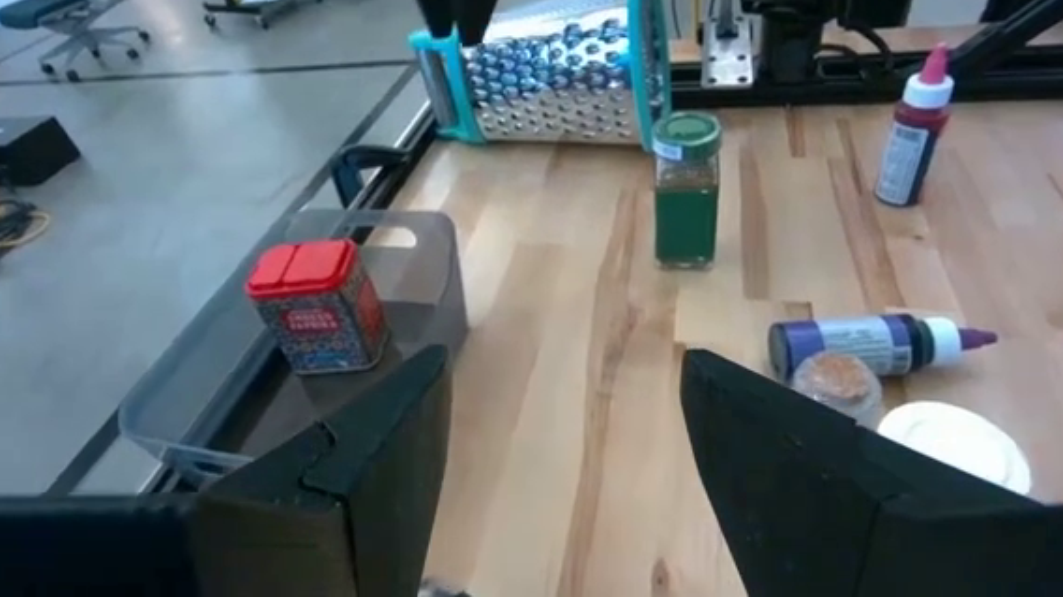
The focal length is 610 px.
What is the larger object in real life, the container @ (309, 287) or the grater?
The grater
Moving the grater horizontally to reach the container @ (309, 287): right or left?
Left
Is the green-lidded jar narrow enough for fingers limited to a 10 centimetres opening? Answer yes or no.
Yes
